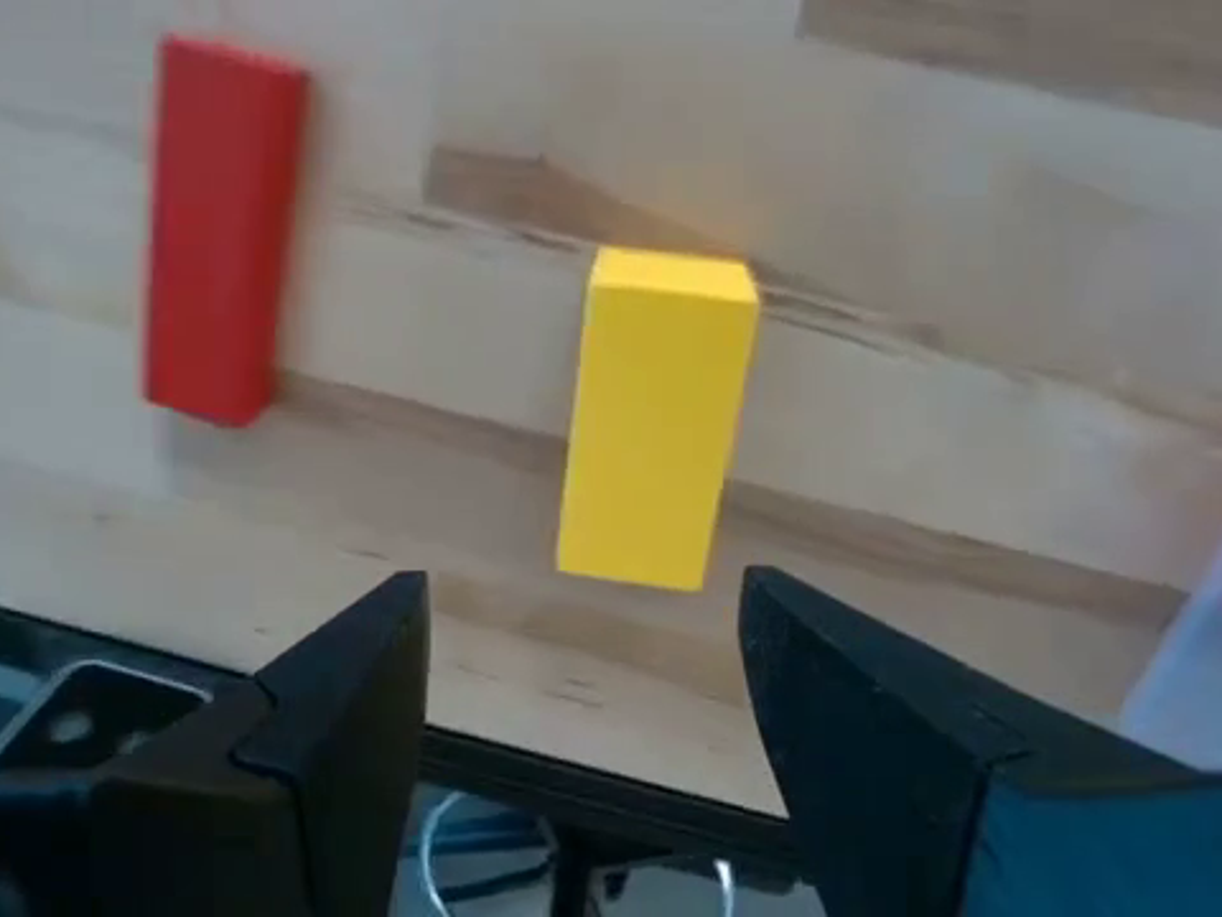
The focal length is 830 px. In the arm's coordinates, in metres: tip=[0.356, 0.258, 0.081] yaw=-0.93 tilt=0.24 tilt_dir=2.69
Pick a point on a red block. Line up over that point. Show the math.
Red block: at (230, 90)
Spot straight below the gripper: (630, 439)
Error right in the image ≈ -0.080 m
Error up in the image ≈ 0.058 m
Image right, in the arm's axes = (cos(yaw), sin(yaw)) = (cos(-0.93), sin(-0.93)) = (0.598, -0.802)
Image up, in the arm's axes = (-sin(yaw), cos(yaw)) = (0.802, 0.598)
Move = error right * image right + error up * image up = -0.080 * (0.598, -0.802) + 0.058 * (0.802, 0.598) = (-0.001, 0.099) m
New position = tip + move = (0.356, 0.258) + (-0.001, 0.099) = (0.355, 0.357) m
Distance to move = sqrt((-0.001)^2 + 0.099^2) = 0.099 m
Lined up before moving (within 0.02 m)? 0.099 >= 0.02, so no
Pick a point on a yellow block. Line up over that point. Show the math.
Yellow block: at (670, 304)
Spot straight below the gripper: (630, 439)
Error right in the image ≈ 0.006 m
Error up in the image ≈ 0.026 m
Image right, in the arm's axes = (cos(yaw), sin(yaw)) = (cos(-0.93), sin(-0.93)) = (0.598, -0.802)
Image up, in the arm's axes = (-sin(yaw), cos(yaw)) = (0.802, 0.598)
Move = error right * image right + error up * image up = 0.006 * (0.598, -0.802) + 0.026 * (0.802, 0.598) = (0.024, 0.011) m
New position = tip + move = (0.356, 0.258) + (0.024, 0.011) = (0.380, 0.269) m
Distance to move = sqrt(0.024^2 + 0.011^2) = 0.026 m
Lined up before moving (within 0.02 m)? 0.026 >= 0.02, so no
